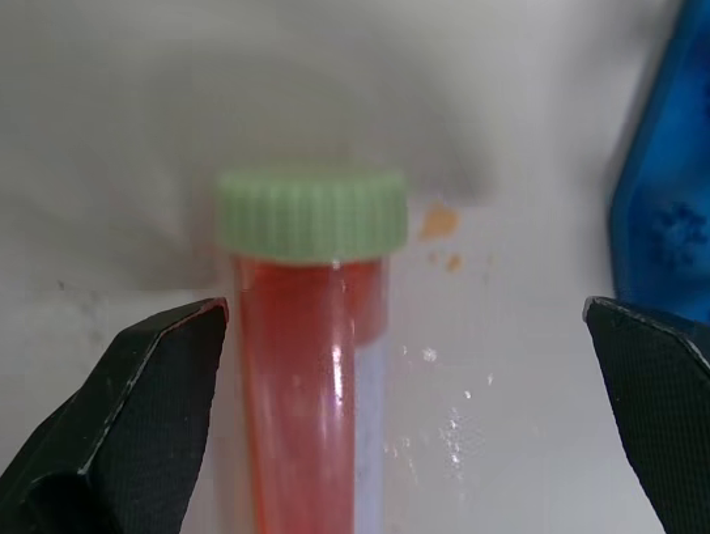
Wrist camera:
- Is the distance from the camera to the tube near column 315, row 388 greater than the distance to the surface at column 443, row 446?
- nope
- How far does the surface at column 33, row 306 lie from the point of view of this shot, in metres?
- 0.098 metres
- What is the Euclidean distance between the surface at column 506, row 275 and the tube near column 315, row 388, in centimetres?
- 5.8 centimetres
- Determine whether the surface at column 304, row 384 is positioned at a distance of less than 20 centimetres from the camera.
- yep
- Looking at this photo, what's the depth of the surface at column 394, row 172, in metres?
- 0.108 metres
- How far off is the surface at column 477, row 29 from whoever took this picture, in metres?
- 0.105 metres
